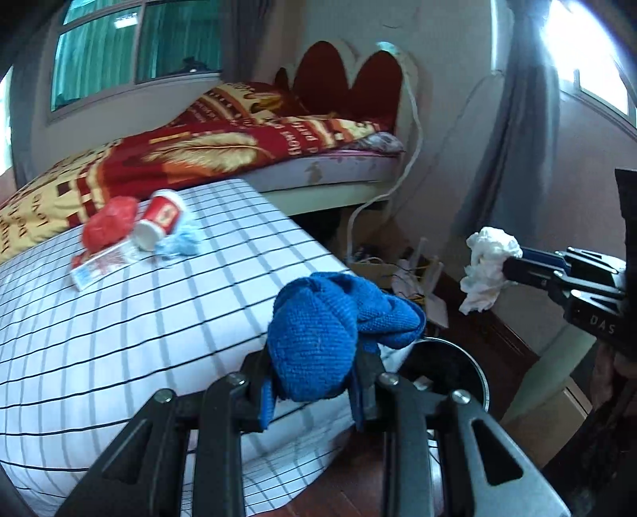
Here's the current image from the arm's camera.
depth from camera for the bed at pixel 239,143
0.567 m
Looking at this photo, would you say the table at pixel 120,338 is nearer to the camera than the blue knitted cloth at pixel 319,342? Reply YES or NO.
NO
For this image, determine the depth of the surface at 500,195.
0.510 m
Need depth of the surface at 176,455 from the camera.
0.049 m
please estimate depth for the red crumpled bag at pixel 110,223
0.226 m
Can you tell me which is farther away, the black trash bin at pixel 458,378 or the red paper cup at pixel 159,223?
The black trash bin
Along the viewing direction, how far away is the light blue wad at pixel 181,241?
0.288 m
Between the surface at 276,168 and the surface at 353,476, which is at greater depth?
The surface at 276,168
